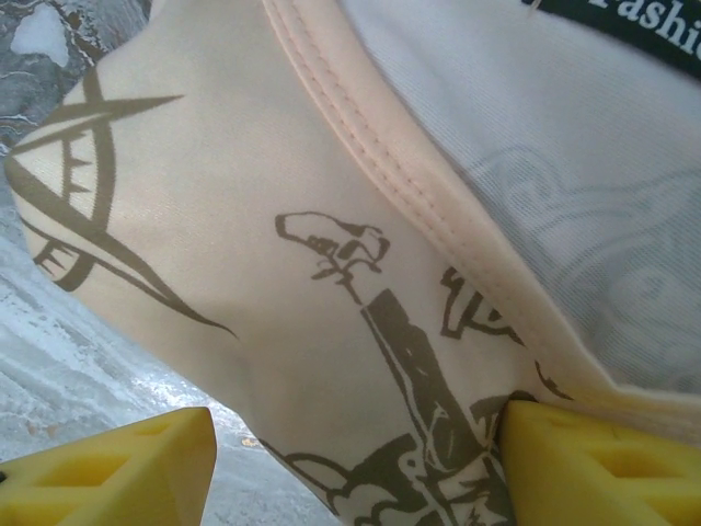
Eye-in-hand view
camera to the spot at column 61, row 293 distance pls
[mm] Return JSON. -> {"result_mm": 133}
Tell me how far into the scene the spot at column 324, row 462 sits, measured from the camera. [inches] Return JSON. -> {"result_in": 3.4}
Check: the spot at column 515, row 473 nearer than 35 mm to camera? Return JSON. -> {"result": false}
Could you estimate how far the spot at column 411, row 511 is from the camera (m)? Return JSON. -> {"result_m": 0.089}
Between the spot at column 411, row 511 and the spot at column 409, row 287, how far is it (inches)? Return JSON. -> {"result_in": 1.9}
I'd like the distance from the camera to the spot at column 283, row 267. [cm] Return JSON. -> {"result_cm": 8.1}
